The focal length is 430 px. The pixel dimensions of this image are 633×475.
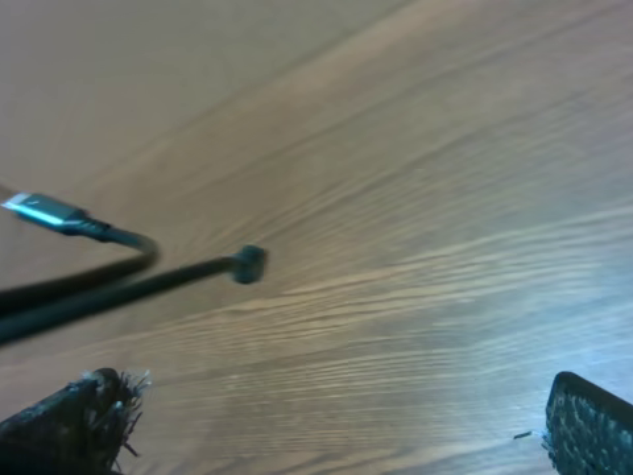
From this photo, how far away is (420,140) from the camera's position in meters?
0.46

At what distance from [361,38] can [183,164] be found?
34.8 cm

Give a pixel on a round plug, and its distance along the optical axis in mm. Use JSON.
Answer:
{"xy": [247, 264], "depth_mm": 530}

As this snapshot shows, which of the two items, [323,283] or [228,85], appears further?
[228,85]

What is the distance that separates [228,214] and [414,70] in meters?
0.30

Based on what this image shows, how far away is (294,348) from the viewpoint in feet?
1.44

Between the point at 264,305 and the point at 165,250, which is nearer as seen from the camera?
the point at 264,305

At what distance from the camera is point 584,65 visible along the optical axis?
38.2 cm

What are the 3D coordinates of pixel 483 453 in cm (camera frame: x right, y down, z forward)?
(12.2, 15.8, 30.4)

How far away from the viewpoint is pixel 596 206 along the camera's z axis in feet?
1.07

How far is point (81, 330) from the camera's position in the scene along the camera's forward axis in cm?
68.8

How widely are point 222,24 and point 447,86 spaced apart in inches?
13.48

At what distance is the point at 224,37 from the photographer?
2.070ft

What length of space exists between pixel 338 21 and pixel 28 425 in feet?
2.08

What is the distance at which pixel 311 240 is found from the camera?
488 mm

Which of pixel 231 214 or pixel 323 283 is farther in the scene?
pixel 231 214

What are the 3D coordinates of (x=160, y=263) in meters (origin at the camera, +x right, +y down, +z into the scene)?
(-0.226, 0.038, 0.640)

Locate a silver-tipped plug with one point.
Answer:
[45,210]

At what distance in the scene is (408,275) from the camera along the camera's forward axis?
400 millimetres
